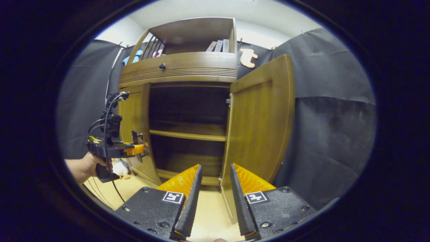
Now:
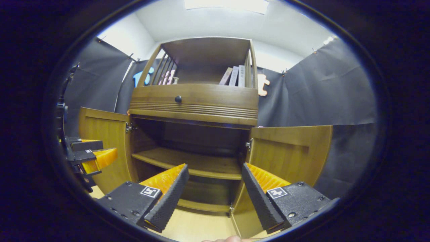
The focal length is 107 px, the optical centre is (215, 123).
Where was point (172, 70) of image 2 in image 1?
[160, 50]
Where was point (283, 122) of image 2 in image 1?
hidden
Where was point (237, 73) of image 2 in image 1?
[221, 45]
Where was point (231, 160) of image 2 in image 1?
[218, 125]
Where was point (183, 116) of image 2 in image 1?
[167, 79]
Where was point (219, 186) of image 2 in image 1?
[209, 156]
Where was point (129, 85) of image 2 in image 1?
[119, 69]
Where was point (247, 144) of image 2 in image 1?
[227, 100]
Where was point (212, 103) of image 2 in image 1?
[193, 65]
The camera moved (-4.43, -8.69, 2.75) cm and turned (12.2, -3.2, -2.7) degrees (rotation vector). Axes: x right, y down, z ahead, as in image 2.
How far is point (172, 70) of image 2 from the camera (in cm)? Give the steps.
In image 1: (160, 50)
Lens distortion: too large to triangulate
Depth by eye ≈ 75.6 cm
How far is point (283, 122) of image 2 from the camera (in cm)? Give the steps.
In image 1: hidden, so can't triangulate
Depth by eye ≈ 94.5 cm
